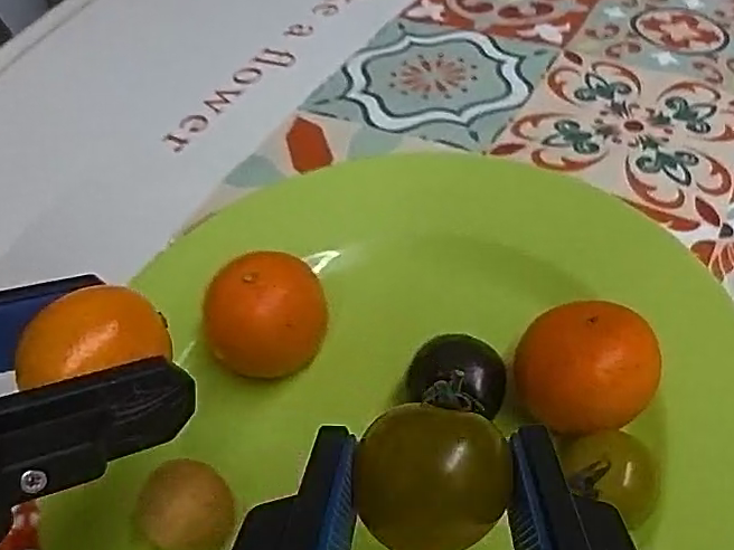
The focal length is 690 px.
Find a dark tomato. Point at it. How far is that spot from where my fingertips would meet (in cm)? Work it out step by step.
Where the fingertips would meet: pixel (438, 448), depth ≈ 12.9 cm
Dark tomato: pixel (457, 373), depth ≈ 18.6 cm
Ahead = object depth − fingertip depth = 18.6 − 12.9 = 5.7 cm
Right of the fingertips ≈ 0.6 cm
Down from the fingertips ≈ -0.5 cm
Straight-line distance = √(ahead² + right² + down²) = √(5.7² + 0.6² + (-0.5)²) = 5.8 cm
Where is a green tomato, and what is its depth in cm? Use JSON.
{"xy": [434, 480], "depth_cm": 10.7}
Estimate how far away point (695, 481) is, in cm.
16.8
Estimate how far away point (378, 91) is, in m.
0.323
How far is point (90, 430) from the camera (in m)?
0.107
